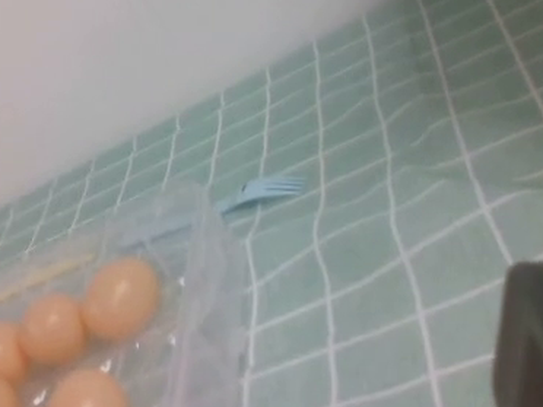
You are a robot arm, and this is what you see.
### Camera distance of the box at 210,280?
a. 0.31 m
b. 0.45 m
b.

### How far apart are the box at 210,280 and pixel 334,115 in real space, point to point?
a. 0.35 m
b. 0.22 m
c. 0.13 m
d. 0.58 m
b.

### What's the z-distance of pixel 394,76 from the camera?
a. 1.04 m
b. 0.62 m
c. 1.73 m
b.

### how far away is pixel 419,123 from the camera in this shot
a. 0.55 m
b. 0.30 m
a.

### Report the depth value at pixel 482,219.
a. 1.80 m
b. 0.43 m
c. 0.88 m
d. 3.69 m
b.

